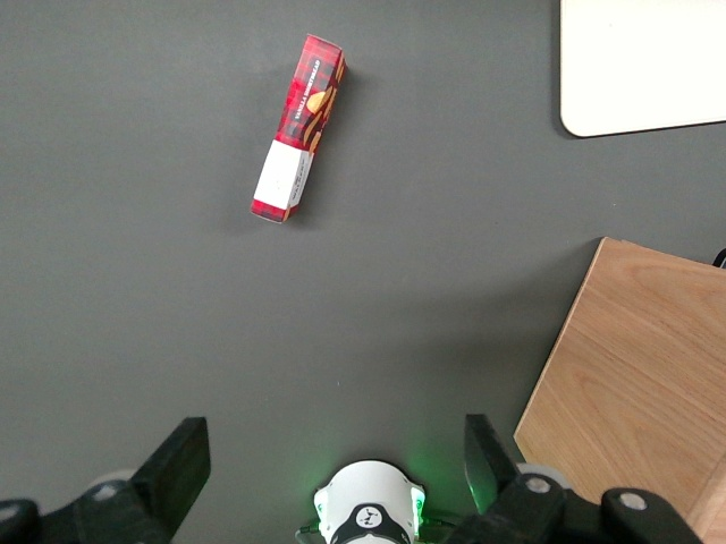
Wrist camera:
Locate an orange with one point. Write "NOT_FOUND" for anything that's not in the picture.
NOT_FOUND

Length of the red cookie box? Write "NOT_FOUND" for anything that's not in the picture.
Around 21.3 cm

